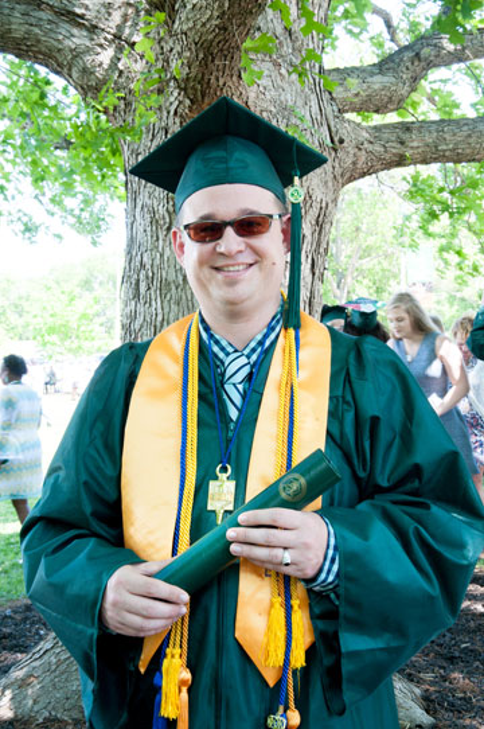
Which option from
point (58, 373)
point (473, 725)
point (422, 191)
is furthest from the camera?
point (58, 373)

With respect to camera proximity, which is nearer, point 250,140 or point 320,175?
point 250,140

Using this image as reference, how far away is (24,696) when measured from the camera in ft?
10.8

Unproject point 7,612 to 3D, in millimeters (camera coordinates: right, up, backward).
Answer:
(-1709, -1806, -5033)

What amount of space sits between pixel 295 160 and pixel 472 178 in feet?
12.4

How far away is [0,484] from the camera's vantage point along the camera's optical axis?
6.65m

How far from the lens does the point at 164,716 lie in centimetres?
148

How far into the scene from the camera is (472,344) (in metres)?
4.63

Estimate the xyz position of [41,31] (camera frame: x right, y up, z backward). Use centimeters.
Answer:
(-99, 164, -334)

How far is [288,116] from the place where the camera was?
3.35 m

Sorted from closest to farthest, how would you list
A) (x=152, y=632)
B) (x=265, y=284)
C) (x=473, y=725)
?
(x=152, y=632), (x=265, y=284), (x=473, y=725)

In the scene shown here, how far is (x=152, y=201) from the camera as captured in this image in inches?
129

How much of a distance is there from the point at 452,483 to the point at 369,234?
23101 millimetres

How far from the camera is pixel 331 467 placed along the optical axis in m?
1.43

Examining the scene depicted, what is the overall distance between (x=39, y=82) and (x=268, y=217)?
3468 mm

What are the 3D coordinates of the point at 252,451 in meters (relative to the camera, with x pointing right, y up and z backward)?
(0.02, -0.21, -1.65)

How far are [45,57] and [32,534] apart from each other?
2.70 m

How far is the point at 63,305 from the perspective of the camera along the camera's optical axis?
29.5 m

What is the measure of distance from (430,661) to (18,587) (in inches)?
140

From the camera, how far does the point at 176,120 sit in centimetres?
299

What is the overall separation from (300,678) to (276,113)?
259 centimetres

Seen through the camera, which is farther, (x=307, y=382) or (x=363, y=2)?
(x=363, y=2)
